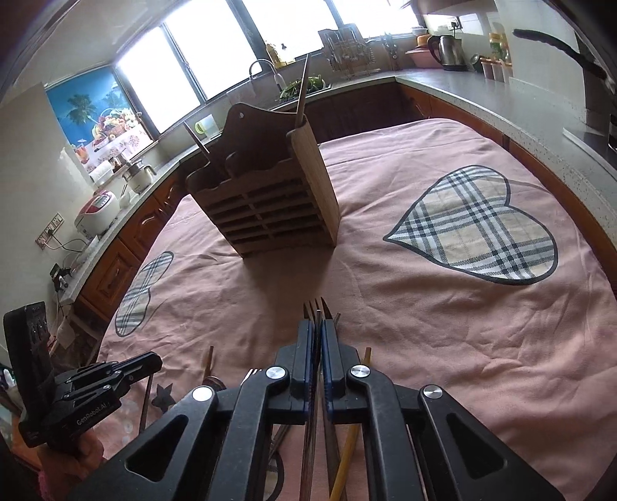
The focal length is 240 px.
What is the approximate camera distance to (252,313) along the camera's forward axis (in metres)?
0.250

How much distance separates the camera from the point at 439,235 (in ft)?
0.737

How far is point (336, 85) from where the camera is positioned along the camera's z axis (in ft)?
3.455

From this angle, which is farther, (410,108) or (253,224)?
(410,108)

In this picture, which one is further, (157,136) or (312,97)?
(157,136)

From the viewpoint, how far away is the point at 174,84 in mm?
1413

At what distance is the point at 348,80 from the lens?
3.574 feet

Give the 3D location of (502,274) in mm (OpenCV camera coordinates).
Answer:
(168, 9, 162)

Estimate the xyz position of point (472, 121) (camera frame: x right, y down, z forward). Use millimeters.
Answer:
(366, -331, 382)

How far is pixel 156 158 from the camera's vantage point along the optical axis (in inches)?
67.57

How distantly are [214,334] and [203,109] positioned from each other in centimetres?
202.6

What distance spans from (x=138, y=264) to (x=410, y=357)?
127.5 cm

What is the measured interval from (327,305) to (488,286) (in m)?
0.151

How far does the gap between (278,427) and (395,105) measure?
134.3 cm

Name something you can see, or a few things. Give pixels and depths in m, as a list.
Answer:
- table [482, 327]: 0.149 m
- fork [315, 306]: 0.226 m

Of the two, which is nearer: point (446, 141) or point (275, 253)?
point (275, 253)

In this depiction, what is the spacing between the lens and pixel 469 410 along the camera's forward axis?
10.9 centimetres

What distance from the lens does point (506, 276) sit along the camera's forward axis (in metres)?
0.159
